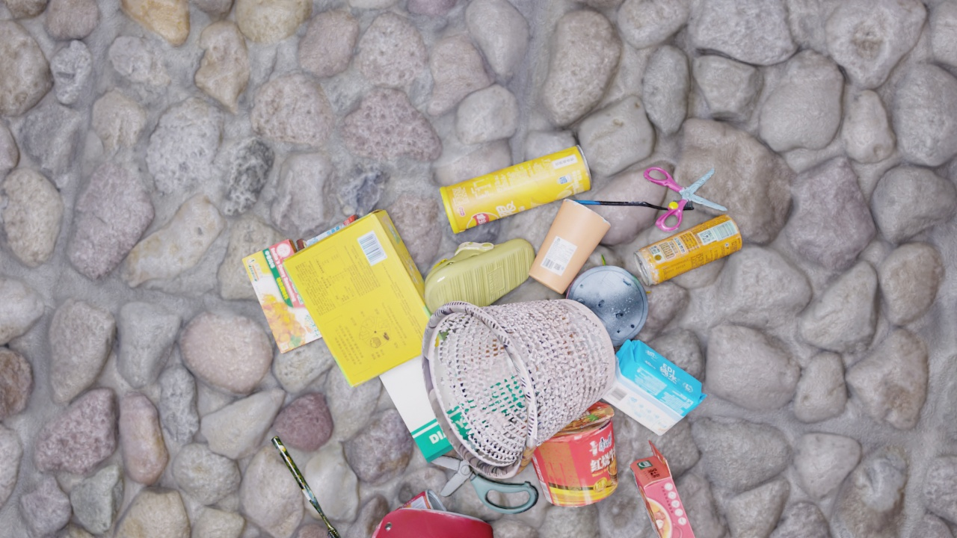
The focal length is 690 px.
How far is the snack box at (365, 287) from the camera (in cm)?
98.5
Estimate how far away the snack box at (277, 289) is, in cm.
103.1
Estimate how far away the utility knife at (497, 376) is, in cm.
103.0
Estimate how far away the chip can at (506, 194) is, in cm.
100.1
